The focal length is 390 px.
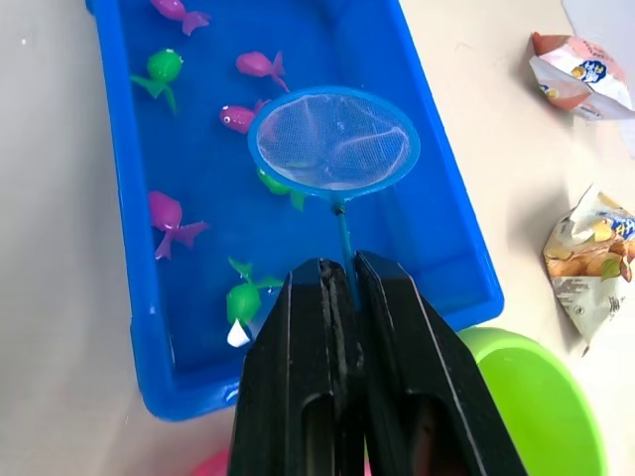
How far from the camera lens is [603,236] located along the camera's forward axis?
0.343 m

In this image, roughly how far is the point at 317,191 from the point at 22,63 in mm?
195

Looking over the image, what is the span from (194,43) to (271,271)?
16.2 centimetres

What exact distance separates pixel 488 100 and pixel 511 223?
14.4 centimetres

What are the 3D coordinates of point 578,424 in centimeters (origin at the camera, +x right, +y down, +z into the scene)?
(14.9, 10.8, 21.8)

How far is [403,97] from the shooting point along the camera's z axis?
24.8cm

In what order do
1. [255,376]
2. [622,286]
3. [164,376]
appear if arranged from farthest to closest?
[622,286] > [164,376] > [255,376]

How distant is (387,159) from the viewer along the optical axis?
0.172 metres

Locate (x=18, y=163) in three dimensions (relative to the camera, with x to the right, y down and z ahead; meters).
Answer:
(-0.159, -0.038, 0.204)

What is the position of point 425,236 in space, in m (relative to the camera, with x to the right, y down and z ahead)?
(0.070, 0.001, 0.253)

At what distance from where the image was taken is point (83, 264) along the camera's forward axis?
0.660ft

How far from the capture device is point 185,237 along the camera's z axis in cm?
21.3

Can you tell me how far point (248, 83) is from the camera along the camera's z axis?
26.7 centimetres

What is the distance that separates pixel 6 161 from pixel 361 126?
0.611ft

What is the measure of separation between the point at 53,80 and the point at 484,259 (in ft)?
0.892

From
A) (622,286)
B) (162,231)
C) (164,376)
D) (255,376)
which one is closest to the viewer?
(255,376)

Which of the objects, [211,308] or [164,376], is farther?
[211,308]

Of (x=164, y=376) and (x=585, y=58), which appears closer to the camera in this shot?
(x=164, y=376)

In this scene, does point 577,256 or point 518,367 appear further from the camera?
point 577,256

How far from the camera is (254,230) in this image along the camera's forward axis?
0.234 metres

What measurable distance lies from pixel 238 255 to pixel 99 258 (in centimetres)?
7.3

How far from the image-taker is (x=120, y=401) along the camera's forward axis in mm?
190

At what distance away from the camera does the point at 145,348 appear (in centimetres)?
14.7
